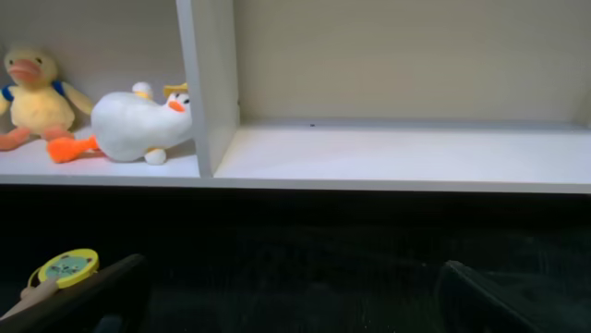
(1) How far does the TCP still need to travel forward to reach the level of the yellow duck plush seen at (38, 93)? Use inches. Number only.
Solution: 11.2
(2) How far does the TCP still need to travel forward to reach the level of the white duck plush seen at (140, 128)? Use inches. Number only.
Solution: 8.2
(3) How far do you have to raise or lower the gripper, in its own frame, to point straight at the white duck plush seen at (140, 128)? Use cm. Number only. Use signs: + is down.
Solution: 3.2
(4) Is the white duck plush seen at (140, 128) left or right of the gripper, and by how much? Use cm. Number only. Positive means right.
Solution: -15.7
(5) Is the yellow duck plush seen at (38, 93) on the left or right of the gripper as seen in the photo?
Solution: left
